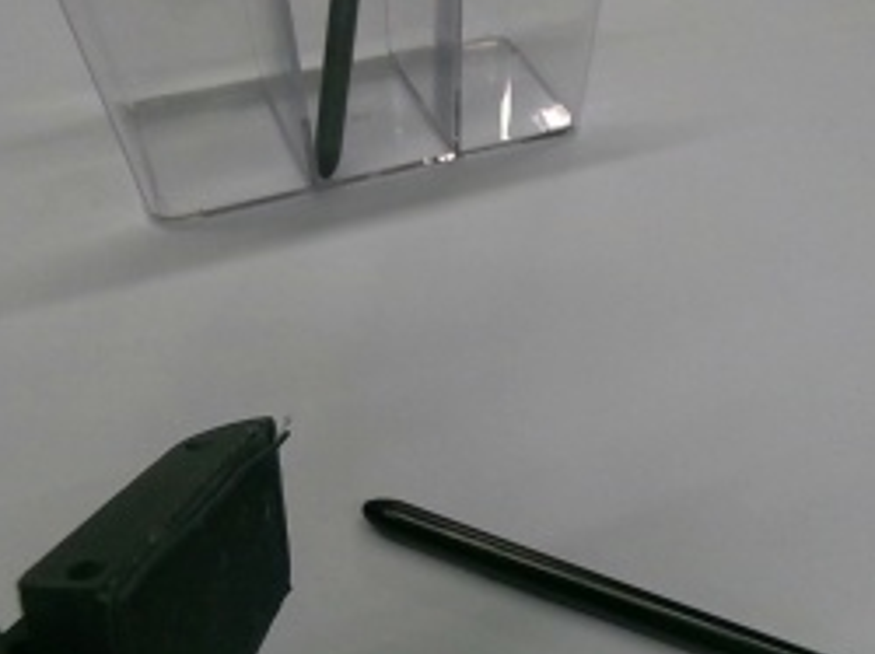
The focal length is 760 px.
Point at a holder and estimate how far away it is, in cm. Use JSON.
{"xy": [204, 57], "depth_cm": 16.6}
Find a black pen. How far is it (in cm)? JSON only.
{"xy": [411, 526], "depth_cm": 14.8}
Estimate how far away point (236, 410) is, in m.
0.17
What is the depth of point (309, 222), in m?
0.20
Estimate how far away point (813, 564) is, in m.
0.15
